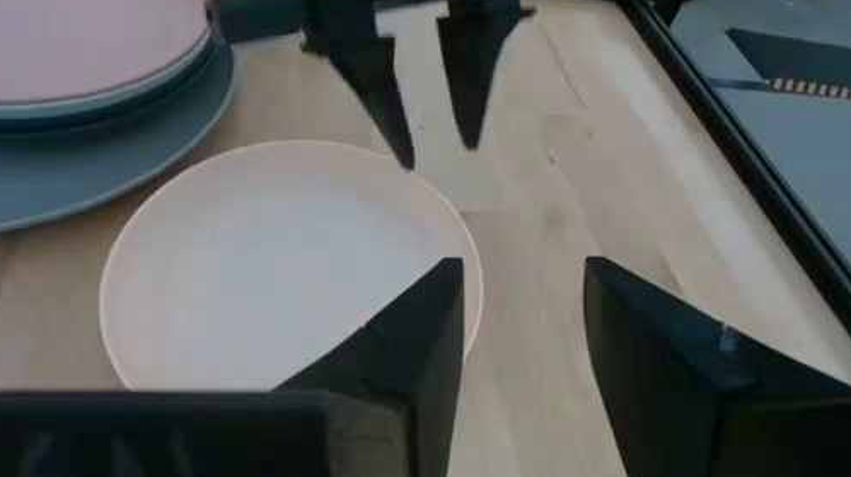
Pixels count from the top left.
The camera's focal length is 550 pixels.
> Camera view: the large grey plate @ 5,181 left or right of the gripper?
Left.
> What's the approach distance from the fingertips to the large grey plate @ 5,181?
Approximately 16.0 cm.
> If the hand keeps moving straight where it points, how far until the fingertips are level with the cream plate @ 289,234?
Approximately 17.1 cm.
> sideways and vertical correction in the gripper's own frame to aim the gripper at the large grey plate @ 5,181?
24.2 cm to the left, 4.0 cm down.
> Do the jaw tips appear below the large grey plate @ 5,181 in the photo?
Yes.
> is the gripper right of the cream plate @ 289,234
Yes.
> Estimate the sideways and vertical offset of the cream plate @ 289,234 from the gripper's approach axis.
10.7 cm to the left, 7.4 cm down.
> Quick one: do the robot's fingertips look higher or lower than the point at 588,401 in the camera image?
Higher.
